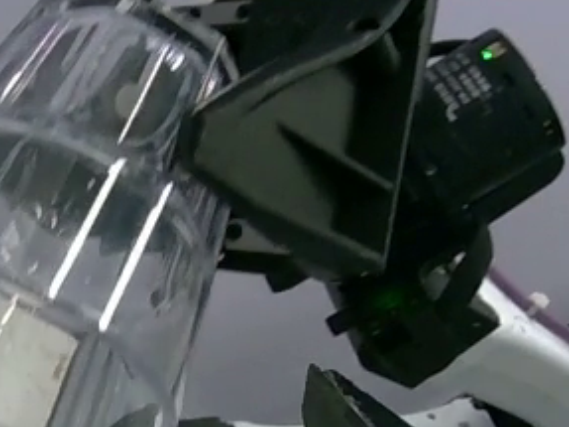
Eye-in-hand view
Tell me how far into the scene pixel column 135, row 122 sits, measured from the camera.
[A] 29 cm [B] 9 cm [C] 16 cm [D] 53 cm

C

What is the distance between the camera and pixel column 391, row 66?
[A] 6 cm [B] 14 cm [C] 9 cm [D] 23 cm

D

How far back from the lens is pixel column 546, row 219?
[A] 76 cm [B] 106 cm

A

Report the depth value at pixel column 195, row 72.
[A] 18 cm [B] 39 cm [C] 8 cm

A

Camera distance of pixel column 403, row 211?
[A] 59 cm [B] 32 cm

B

Would you say pixel column 425, row 290 is behind pixel column 391, row 193, depth-wise, from the camera's view?
[A] Yes [B] No

A

